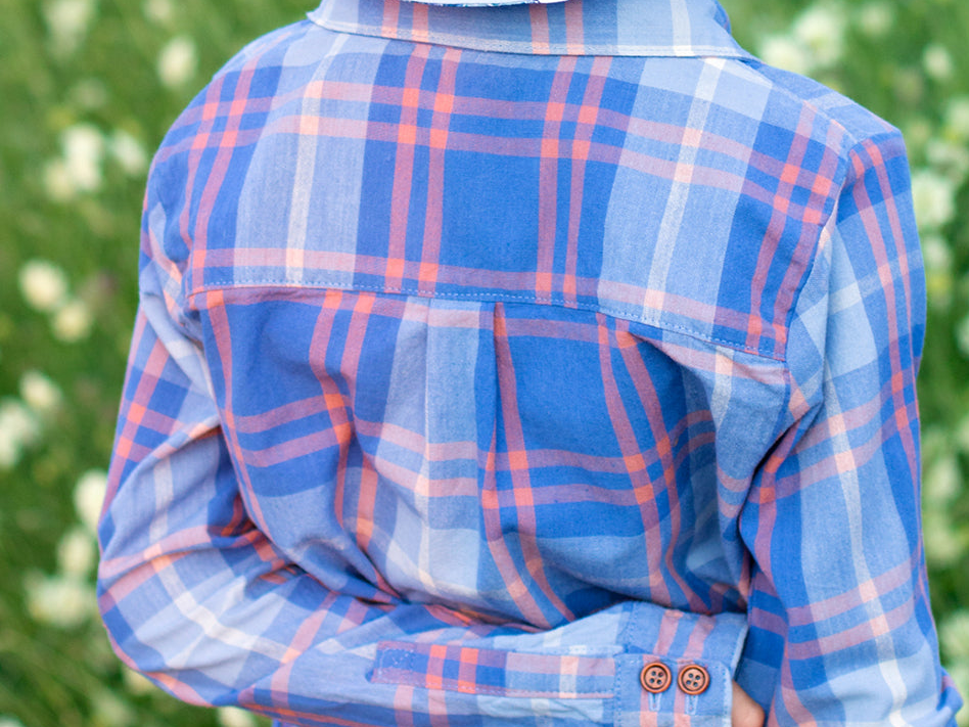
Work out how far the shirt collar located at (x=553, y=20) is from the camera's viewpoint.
82.2 cm
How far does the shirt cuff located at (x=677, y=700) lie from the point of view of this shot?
85.6 cm
